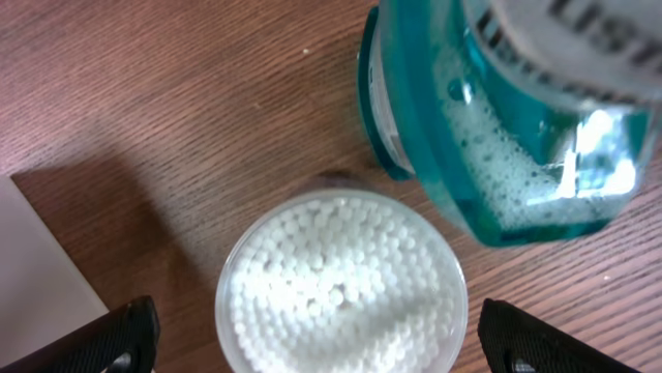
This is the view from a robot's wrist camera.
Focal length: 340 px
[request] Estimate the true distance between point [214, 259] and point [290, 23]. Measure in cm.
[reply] 13.3 centimetres
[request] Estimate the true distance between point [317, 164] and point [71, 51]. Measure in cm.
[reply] 14.1 centimetres
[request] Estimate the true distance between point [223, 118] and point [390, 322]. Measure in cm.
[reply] 12.9 centimetres
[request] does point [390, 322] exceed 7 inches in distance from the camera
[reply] No
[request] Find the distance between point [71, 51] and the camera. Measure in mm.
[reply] 174 millimetres
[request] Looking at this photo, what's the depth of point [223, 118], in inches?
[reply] 7.0 inches
